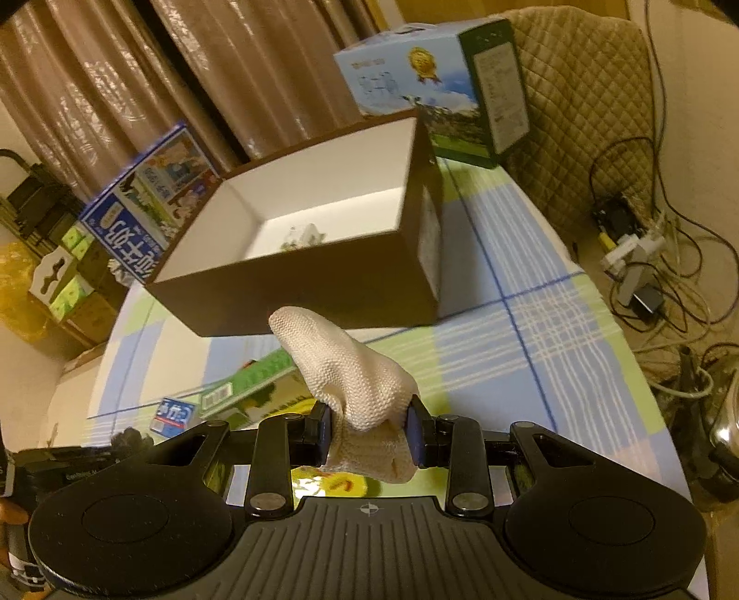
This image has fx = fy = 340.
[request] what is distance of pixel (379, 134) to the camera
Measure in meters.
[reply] Looks like 0.405 meters.
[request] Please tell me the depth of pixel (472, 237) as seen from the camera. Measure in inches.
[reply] Roughly 14.6 inches.
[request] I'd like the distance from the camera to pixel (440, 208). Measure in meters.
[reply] The camera is 0.410 meters from pixel (440, 208).
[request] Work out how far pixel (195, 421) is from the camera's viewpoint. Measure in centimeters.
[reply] 32.9 centimeters.
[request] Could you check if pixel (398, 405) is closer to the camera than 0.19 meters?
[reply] Yep.
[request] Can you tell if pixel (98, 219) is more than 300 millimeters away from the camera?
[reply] Yep.
